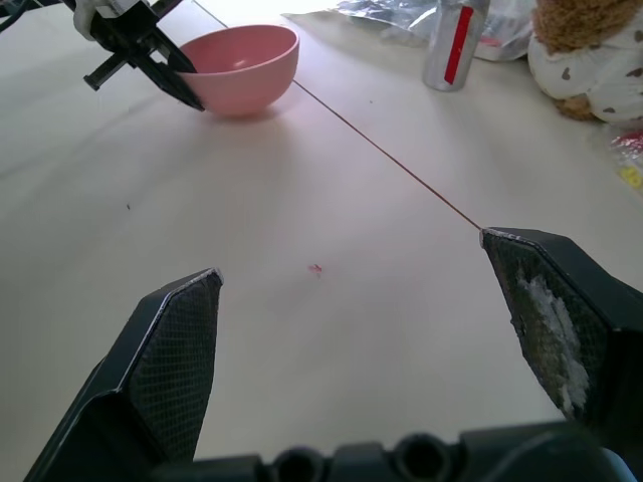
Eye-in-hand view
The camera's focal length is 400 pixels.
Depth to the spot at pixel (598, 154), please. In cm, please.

~36.6 cm.

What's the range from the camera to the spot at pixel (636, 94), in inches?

~13.5 in.

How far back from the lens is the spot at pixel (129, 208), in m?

~0.331 m.

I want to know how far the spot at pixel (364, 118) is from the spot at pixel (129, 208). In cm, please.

~23.8 cm.

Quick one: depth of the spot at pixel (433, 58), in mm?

~417 mm.

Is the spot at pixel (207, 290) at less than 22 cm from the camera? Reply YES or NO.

YES.

